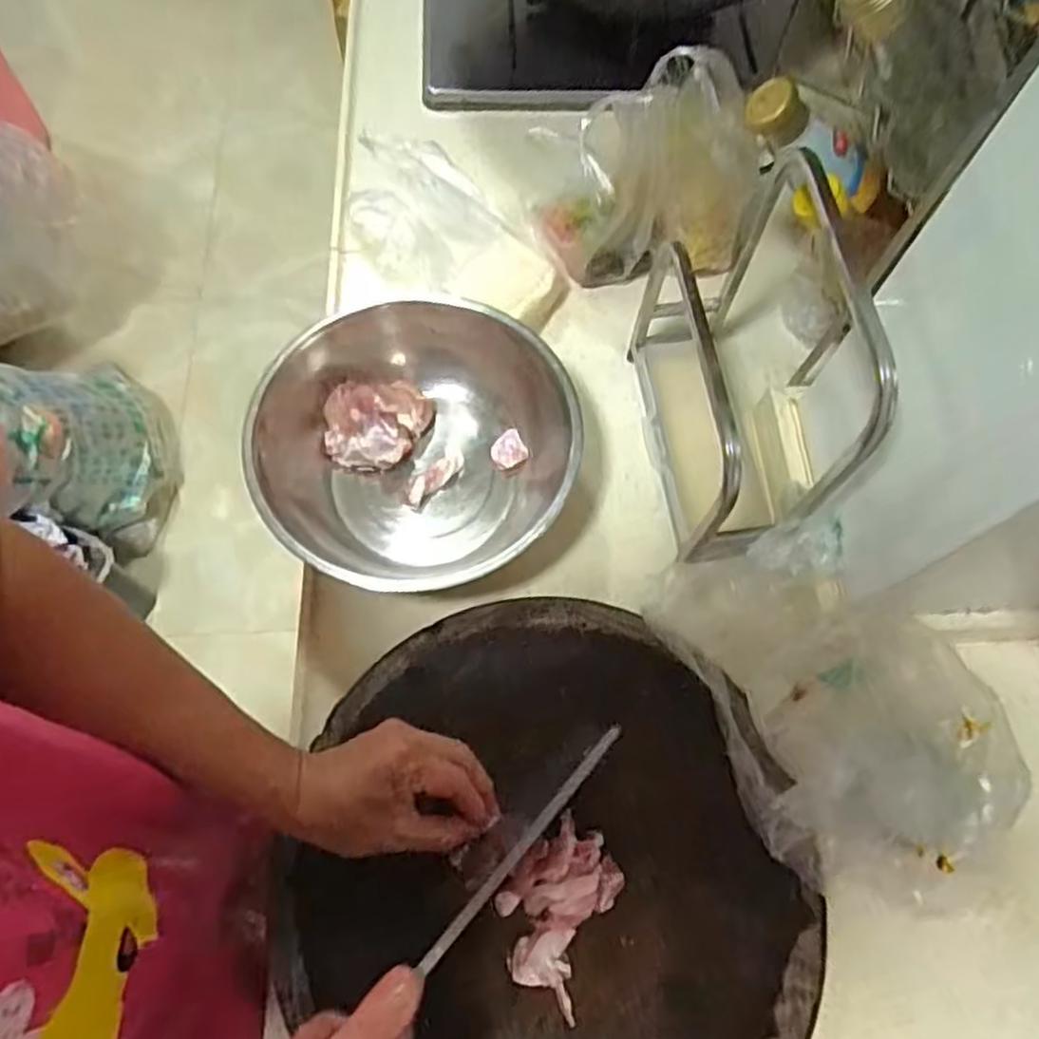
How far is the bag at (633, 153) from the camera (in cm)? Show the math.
Opposite edges: (699, 46), (699, 276)
Actual span: about 20.9 cm
Span in pixels = 276 - 46 = 230 px
Focal length: about 720 px
Distance = focal length * actual span / span in pixels = 720 * 20.9 / 230 = 65.4 cm
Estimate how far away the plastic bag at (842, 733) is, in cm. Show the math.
Opposite edges: (765, 534), (956, 906)
Actual span: about 28.8 cm
Span in pixels = sqrt((956 - 765)^2 + (906 - 534)^2) = 418 px
Distance = focal length * actual span / span in pixels = 720 * 28.8 / 418 = 49.6 cm
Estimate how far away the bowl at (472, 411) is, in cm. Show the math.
Opposite edges: (242, 445), (583, 445)
Actual span: about 28.9 cm
Span in pixels = 583 - 242 = 341 px
Distance = focal length * actual span / span in pixels = 720 * 28.9 / 341 = 61.0 cm
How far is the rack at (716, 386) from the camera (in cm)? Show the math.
Opposite edges: (775, 156), (857, 473)
Actual span: about 24.7 cm
Span in pixels = sqrt((857 - 775)^2 + (473 - 156)^2) = 327 px
Distance = focal length * actual span / span in pixels = 720 * 24.7 / 327 = 54.4 cm
